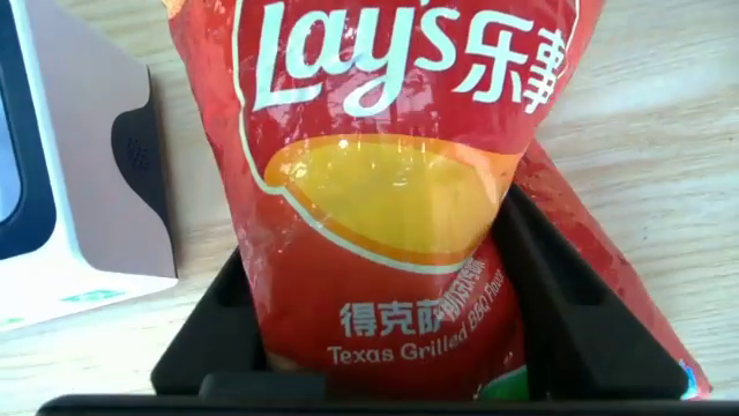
The scanner @ (58, 208) and the point at (186, 192) differ in depth, and the closer of them is the scanner @ (58, 208).
Looking through the camera, the point at (16, 379) is about 16.8cm away.
The depth of the point at (719, 164) is 15.2cm.
The camera is separated from the point at (643, 52) by 15.7cm.
Looking through the camera, the point at (589, 123) is about 15.7cm away.
